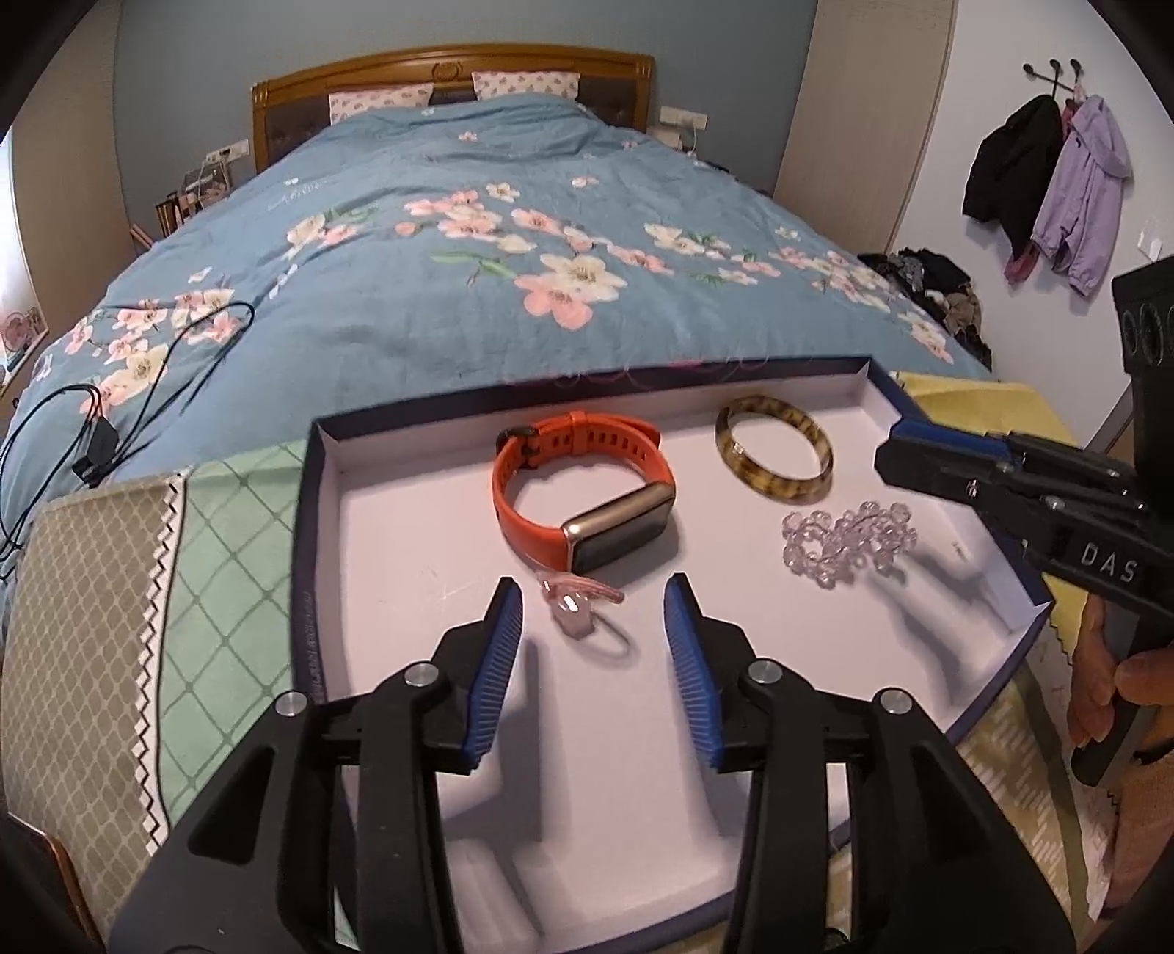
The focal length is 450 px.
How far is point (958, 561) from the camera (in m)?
0.179
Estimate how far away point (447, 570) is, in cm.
15.1
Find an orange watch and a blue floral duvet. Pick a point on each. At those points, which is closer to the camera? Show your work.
Orange watch: at (629, 521), depth ≈ 14.7 cm
Blue floral duvet: at (417, 253), depth ≈ 40.3 cm
Comparison: 14.7 < 40.3
Closer: orange watch
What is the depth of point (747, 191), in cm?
100.2
